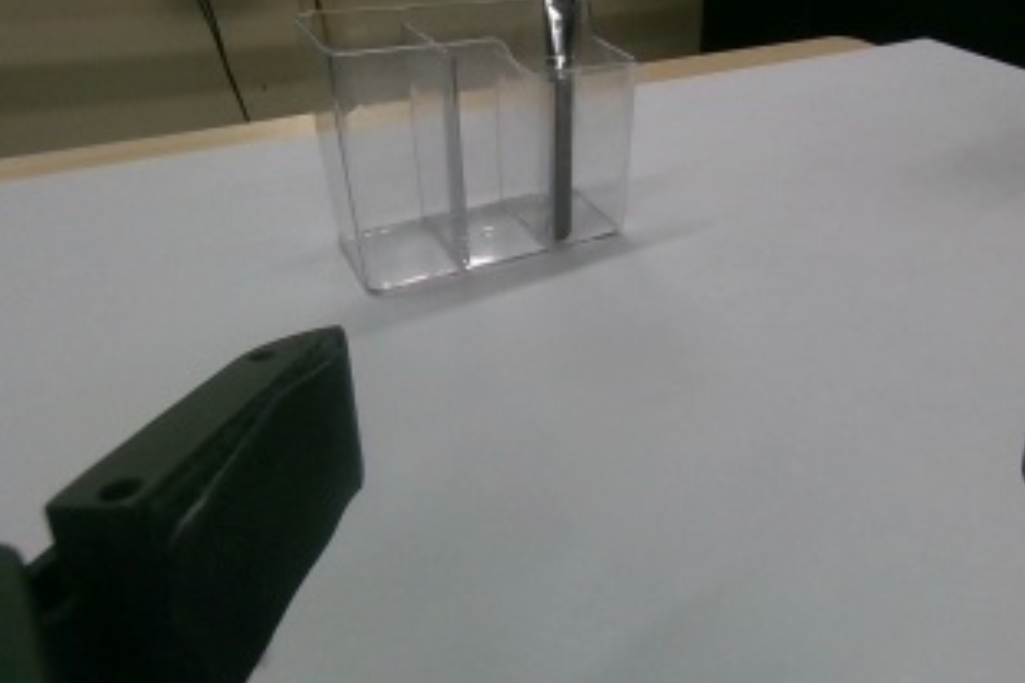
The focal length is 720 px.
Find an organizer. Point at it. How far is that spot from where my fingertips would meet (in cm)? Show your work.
Where the fingertips would meet: pixel (682, 352), depth ~ 11.4 cm
Organizer: pixel (435, 116), depth ~ 27.0 cm
Ahead = object depth - fingertip depth = 27.0 - 11.4 = 15.6 cm
Right of the fingertips ~ -8.0 cm
Down from the fingertips ~ -7.9 cm
Straight-line distance = sqrt(ahead**2 + right**2 + down**2) = sqrt(15.6**2 + (-8.0)**2 + (-7.9)**2) = 19.2 cm
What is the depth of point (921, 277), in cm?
33.8
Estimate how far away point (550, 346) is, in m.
0.279
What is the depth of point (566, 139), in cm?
30.6
